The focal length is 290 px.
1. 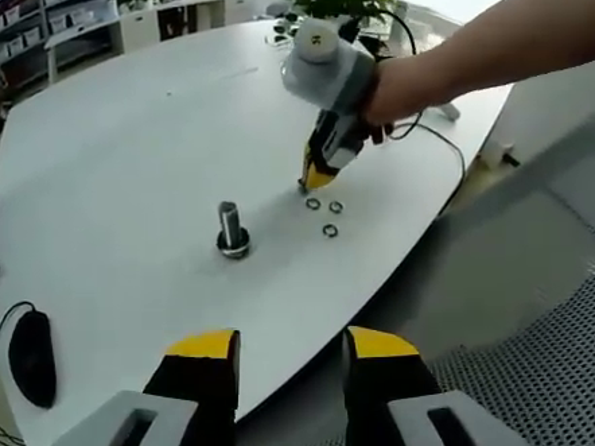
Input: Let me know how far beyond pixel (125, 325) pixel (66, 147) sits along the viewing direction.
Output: 7.1 in
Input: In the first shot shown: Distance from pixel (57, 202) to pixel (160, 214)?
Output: 8.1 in
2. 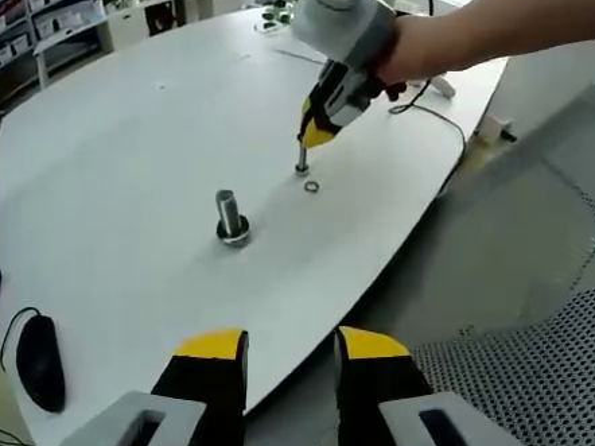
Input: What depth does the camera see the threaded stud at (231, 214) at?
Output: 10.8 in
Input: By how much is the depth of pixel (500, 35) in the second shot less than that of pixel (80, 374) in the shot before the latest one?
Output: 2.0 in
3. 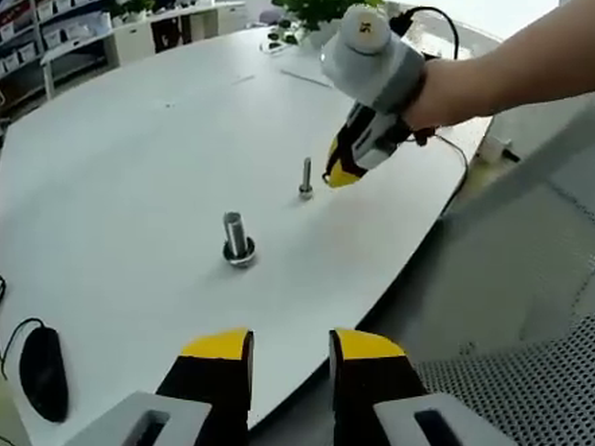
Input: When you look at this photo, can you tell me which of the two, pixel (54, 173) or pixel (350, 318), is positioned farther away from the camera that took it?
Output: pixel (54, 173)
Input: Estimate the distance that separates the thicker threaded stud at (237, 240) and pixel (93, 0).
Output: 217.5 in
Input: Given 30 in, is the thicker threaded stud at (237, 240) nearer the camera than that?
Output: yep
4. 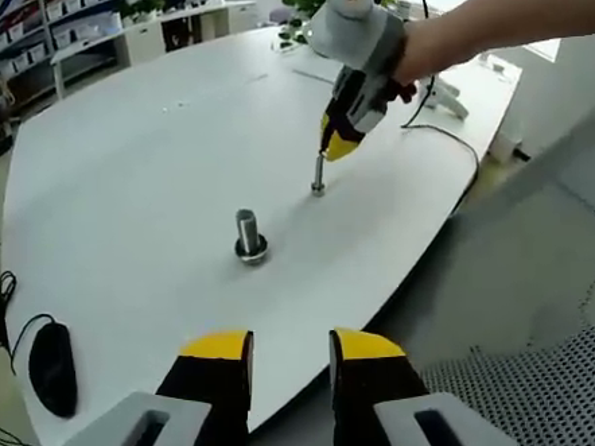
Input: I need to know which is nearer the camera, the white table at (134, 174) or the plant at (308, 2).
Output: the white table
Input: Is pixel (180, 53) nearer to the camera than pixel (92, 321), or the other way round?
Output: pixel (92, 321)
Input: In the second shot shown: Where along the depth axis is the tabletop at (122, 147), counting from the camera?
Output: 16.2 in
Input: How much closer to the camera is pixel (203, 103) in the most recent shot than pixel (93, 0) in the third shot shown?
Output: 83.0 in
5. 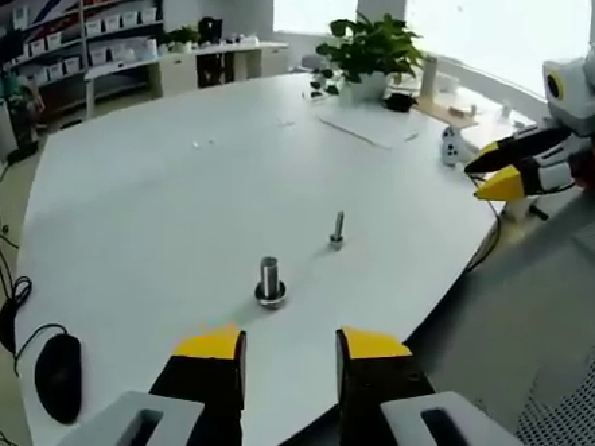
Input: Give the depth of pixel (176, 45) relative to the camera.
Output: 108.0 in
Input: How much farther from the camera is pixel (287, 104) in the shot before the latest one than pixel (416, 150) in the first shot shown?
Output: 3.8 in
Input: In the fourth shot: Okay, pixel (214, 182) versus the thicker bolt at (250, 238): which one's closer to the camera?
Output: the thicker bolt at (250, 238)
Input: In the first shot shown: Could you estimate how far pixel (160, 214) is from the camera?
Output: 13.3 in
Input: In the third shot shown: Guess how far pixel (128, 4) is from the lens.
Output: 83.1 in
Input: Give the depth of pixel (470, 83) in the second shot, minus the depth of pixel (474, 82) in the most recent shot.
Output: -54.3 in
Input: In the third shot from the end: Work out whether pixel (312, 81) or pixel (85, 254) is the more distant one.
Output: pixel (312, 81)
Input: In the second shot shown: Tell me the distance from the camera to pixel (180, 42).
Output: 30.9 in
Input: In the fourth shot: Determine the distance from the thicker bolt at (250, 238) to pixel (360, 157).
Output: 10.0 in
